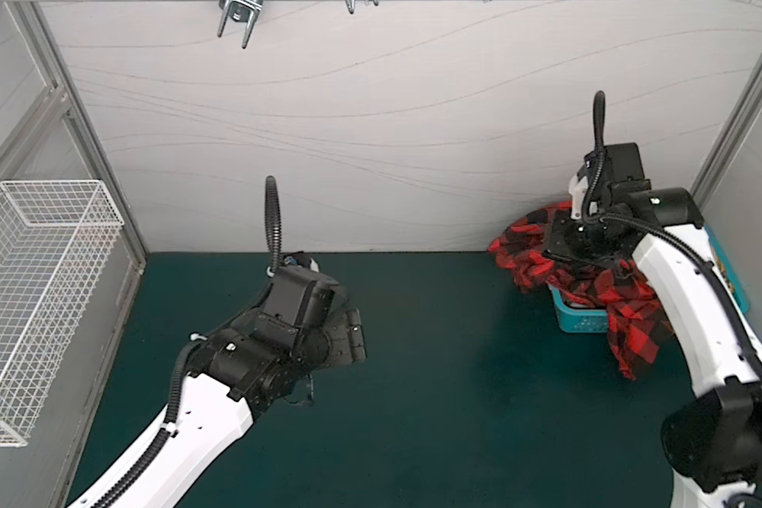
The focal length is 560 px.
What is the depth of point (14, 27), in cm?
86.5
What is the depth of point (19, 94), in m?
0.87
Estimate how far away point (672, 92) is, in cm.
99.6
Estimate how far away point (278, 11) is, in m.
0.87
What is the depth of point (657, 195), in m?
0.62
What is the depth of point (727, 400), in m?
0.50
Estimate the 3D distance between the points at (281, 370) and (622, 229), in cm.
40.0
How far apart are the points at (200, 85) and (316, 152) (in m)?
0.24
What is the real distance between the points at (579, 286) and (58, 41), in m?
0.99
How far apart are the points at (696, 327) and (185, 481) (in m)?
0.50
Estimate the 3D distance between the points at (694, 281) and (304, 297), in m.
0.40
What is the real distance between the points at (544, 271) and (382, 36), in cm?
46.3
